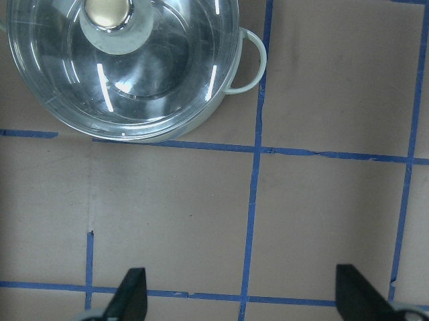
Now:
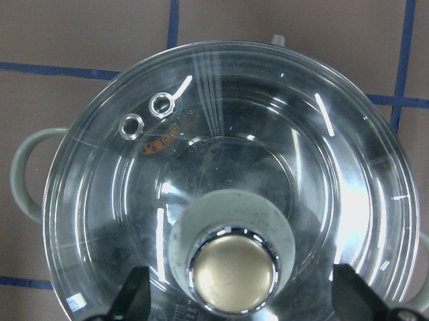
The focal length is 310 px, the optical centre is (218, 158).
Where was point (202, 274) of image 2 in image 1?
[88, 4]
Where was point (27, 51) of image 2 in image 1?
out of view
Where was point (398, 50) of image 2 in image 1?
out of view
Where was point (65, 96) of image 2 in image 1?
out of view
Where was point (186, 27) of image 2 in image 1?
out of view
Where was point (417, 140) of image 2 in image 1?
[286, 14]
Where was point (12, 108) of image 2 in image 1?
out of view
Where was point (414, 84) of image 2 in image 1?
out of view
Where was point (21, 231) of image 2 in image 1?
out of view
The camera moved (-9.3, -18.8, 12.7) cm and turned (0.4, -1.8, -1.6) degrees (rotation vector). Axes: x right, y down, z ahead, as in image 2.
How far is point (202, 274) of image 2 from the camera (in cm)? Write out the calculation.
Match in image 1: (88, 4)
Lens distortion: small
With the camera's turn undone = (88, 4) rotated by (-0.4, 1.8, 1.6) degrees = (104, 5)
Disparity in y = 5 - 274 = -269 px
Pixels from centre = 5 - 158 = -153 px
Depth = (focal length * move down - pixels from centre * move ahead) / disparity = (310 * (-18.8) - (-153) * 12.7) / (-269) = (-5828 - (-1943.1)) / (-269) = -3884.9 / (-269) = 14.4 cm
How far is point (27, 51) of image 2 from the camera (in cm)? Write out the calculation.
Match in image 1: out of view, so can't triangulate
Estimated depth ~ 32.8 cm
